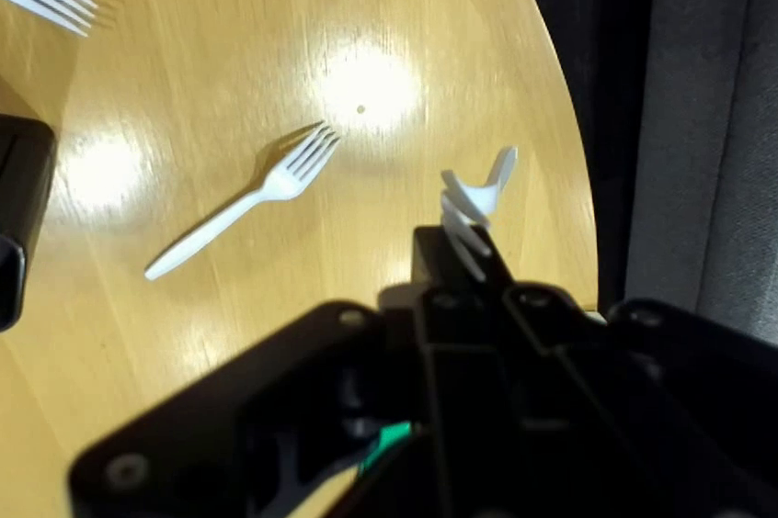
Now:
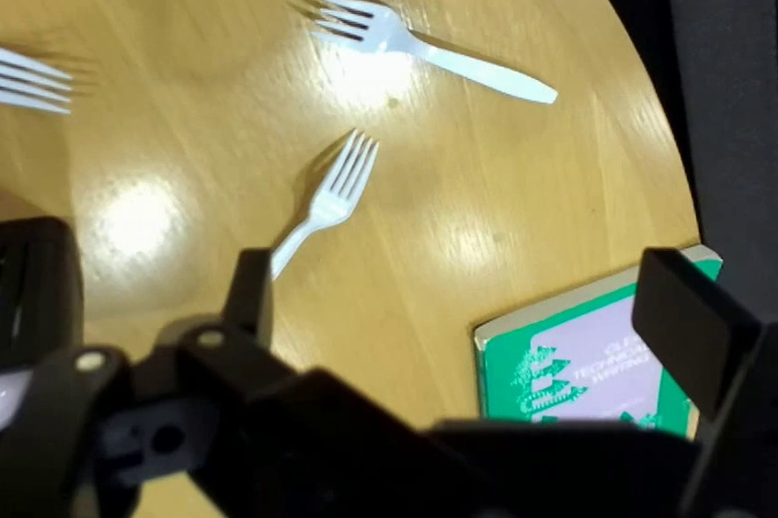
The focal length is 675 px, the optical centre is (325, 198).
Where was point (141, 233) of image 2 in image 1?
[113, 159]
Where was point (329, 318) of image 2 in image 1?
[257, 282]
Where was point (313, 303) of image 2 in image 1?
[246, 264]
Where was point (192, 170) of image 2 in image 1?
[175, 116]
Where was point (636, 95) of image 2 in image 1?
[569, 164]
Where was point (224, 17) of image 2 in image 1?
out of view
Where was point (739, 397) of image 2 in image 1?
on the gripper
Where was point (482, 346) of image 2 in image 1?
hidden
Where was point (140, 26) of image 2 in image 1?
out of view
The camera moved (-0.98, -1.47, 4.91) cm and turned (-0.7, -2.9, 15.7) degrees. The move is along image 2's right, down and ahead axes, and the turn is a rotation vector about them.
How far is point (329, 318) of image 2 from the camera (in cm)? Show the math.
In image 1: (257, 282)
Lens distortion: small
Corrected for the turn = (257, 282) rotated by (0.7, 2.9, -15.7) degrees = (315, 284)
Parallax in y = 284 - 318 = -34 px
Pixels from centre = 284 - 198 = 86 px
Depth = (focal length * move down - pixels from centre * move ahead) / parallax = (675 * (-1.47) - 86 * 4.91) / (-34) = (-992.25 - 422.26) / (-34) = -1414.51 / (-34) = 41.6 cm
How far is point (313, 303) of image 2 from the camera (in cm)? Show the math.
In image 1: (246, 264)
Lens distortion: small
Corrected for the turn = (246, 264) rotated by (0.7, 2.9, -15.7) degrees = (300, 270)
Parallax in y = 270 - 303 = -33 px
Pixels from centre = 270 - 198 = 72 px
Depth = (focal length * move down - pixels from centre * move ahead) / parallax = (675 * (-1.47) - 72 * 4.91) / (-33) = (-992.25 - 353.52) / (-33) = -1345.77 / (-33) = 40.8 cm
